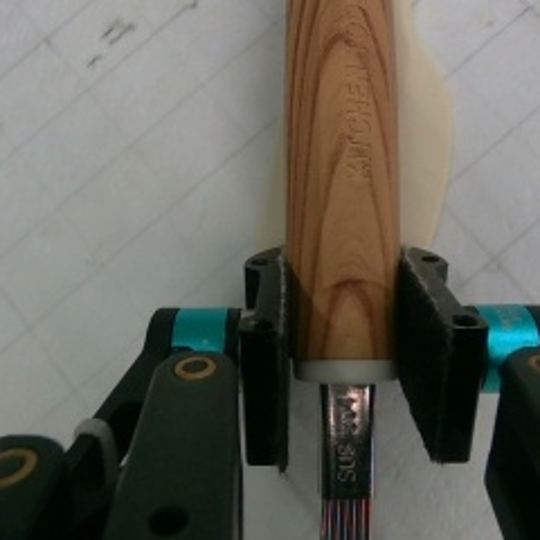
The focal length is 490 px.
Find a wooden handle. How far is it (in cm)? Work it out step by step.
Position in the image: (340, 66)
Edges: (289, 191), (397, 191)
Size in pixels = 397 - 289 = 108 px
Real size ≈ 1.8 cm
Depth = focal length * real size / size in pixels = 490 * 1.8 / 108 = 8.2 cm
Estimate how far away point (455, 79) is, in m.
0.116
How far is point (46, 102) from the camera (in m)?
0.126
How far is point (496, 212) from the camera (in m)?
0.111
